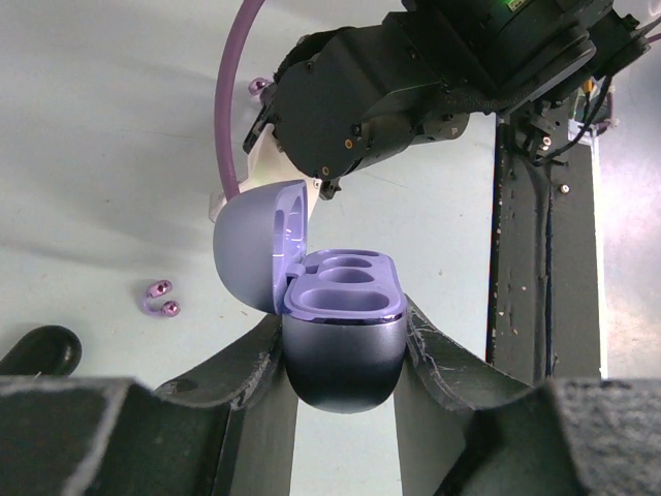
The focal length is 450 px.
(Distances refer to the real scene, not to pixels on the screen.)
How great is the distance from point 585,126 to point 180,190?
43.7 centimetres

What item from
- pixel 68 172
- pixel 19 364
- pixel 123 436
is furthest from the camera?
pixel 68 172

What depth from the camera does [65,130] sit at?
0.373 meters

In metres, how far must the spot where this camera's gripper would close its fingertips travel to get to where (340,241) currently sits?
0.252

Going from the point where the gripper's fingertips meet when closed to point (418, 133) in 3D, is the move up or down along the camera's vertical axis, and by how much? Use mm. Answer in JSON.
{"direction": "up", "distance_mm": 79}

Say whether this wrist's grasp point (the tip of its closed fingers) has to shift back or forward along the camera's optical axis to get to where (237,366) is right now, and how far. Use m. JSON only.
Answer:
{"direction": "back", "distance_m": 0.066}

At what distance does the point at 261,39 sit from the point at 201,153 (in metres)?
0.142

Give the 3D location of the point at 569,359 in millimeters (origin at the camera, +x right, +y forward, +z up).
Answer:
(229, 411, -106)

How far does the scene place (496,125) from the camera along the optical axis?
486mm

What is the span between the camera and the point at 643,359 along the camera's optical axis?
431 millimetres

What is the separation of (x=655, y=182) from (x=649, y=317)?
174 millimetres

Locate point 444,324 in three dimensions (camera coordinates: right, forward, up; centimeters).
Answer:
(10.4, 39.7, -7.0)

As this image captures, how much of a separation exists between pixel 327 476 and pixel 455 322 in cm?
35.8

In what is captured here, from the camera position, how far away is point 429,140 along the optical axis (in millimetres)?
246

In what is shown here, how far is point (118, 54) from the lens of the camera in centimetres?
40.4

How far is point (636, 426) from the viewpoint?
0.032 meters

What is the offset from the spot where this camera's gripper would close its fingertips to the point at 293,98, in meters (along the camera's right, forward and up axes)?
(-0.024, 0.064, 0.090)

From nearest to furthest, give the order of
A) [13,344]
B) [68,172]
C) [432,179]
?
1. [13,344]
2. [68,172]
3. [432,179]

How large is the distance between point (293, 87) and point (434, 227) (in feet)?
0.828

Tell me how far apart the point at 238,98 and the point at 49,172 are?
168 millimetres

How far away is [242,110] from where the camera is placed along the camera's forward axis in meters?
0.416

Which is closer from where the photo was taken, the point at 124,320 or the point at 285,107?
the point at 285,107

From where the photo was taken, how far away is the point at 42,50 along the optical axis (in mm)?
390

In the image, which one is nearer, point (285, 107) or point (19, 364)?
point (285, 107)

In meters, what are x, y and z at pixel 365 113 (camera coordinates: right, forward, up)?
(0.015, 0.189, 0.058)

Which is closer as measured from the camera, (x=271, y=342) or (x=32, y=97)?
(x=271, y=342)

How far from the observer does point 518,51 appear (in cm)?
19.9
